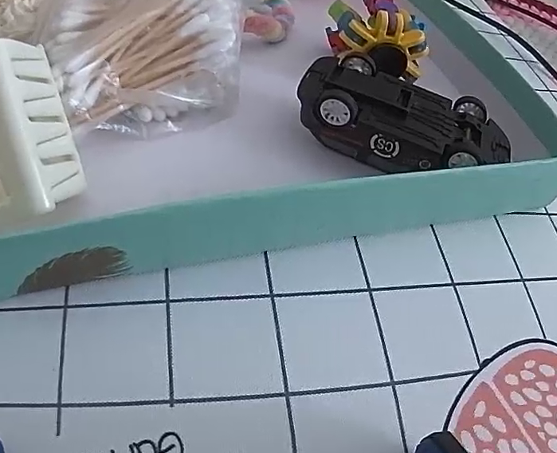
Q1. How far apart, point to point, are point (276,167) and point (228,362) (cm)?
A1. 7.2 centimeters

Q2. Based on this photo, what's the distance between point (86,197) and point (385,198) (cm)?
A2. 9.3 centimeters

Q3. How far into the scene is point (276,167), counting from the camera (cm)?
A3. 16.7 centimeters

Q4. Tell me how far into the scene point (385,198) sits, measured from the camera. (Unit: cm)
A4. 13.6 centimeters

